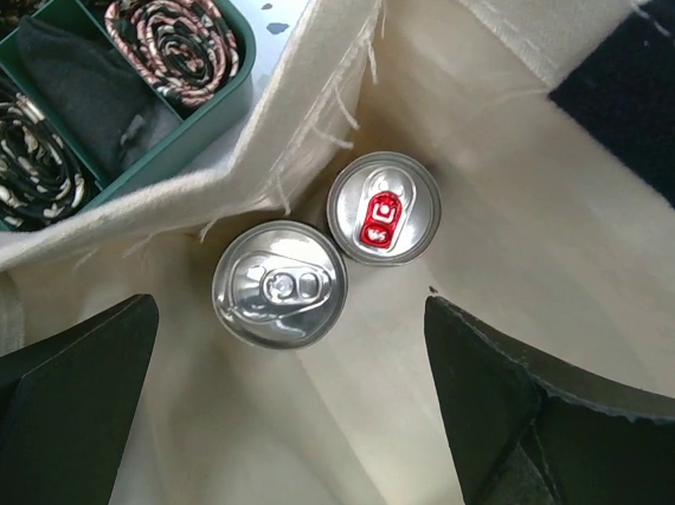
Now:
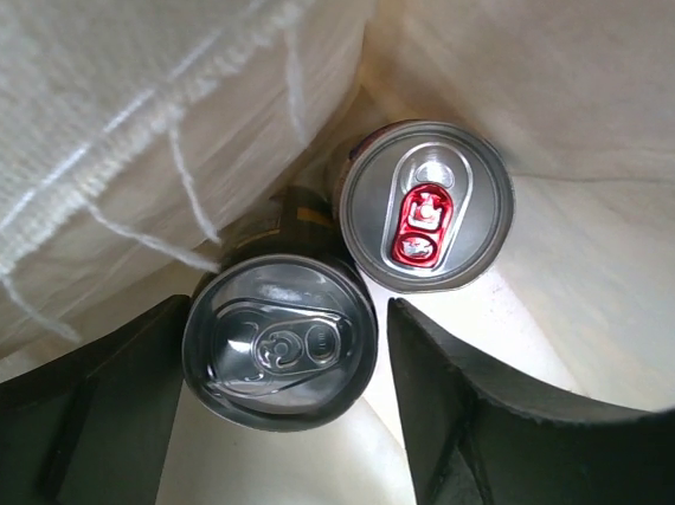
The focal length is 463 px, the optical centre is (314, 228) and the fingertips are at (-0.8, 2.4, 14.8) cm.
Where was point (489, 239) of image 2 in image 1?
[424, 236]
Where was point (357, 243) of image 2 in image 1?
[338, 227]
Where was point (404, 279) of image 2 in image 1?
[367, 257]
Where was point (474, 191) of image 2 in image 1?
[416, 201]
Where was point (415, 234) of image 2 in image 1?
[376, 225]
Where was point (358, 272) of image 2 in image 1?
[337, 248]
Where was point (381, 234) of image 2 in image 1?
[354, 223]
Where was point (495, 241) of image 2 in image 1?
[428, 237]
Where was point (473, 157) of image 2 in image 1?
[417, 180]
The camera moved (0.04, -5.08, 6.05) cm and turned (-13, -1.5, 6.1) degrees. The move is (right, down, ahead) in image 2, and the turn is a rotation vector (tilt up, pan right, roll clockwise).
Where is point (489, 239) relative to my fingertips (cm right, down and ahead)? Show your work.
In image 1: (424, 236)
Lens distortion: small
Corrected for the turn = (424, 236) rotated by (13, 1.5, -6.1) degrees = (434, 116)
Shift in y = 116 - 239 = -123 px
Pixels from centre = 116 - 228 = -112 px
Depth = (focal length * move down - pixels from centre * move ahead) / shift = (463 * (-5.08) - (-112) * 6.05) / (-123) = (-2352.04 - (-677.6)) / (-123) = -1674.44 / (-123) = 13.6 cm
Right of the camera = (x - centre x) * depth / focal length = (489 - 314) * 13.6 / 463 = 5.1 cm
Down from the camera = (y - centre y) * depth / focal length = (239 - 228) * 13.6 / 463 = 0.3 cm
From the fingertips = (right, down, depth) - fingertips = (5.1, 0.3, 13.6) - (-0.8, 2.4, 14.8) = (5.9, -2.1, -1.2) cm
Would closing now pinch that exact spot? no
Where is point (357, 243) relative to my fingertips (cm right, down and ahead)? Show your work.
In image 1: (338, 227)
Lens distortion: small
Corrected for the turn = (338, 227) rotated by (13, 1.5, -6.1) degrees = (345, 117)
Shift in y = 117 - 243 = -126 px
Pixels from centre = 117 - 228 = -111 px
Depth = (focal length * move down - pixels from centre * move ahead) / shift = (463 * (-5.08) - (-111) * 6.05) / (-126) = (-2352.04 - (-671.55)) / (-126) = -1680.49 / (-126) = 13.3 cm
Right of the camera = (x - centre x) * depth / focal length = (357 - 314) * 13.3 / 463 = 1.2 cm
Down from the camera = (y - centre y) * depth / focal length = (243 - 228) * 13.3 / 463 = 0.4 cm
From the fingertips = (right, down, depth) - fingertips = (1.2, 0.4, 13.3) - (-0.8, 2.4, 14.8) = (2.0, -2.0, -1.5) cm
Would closing now pinch that exact spot? no
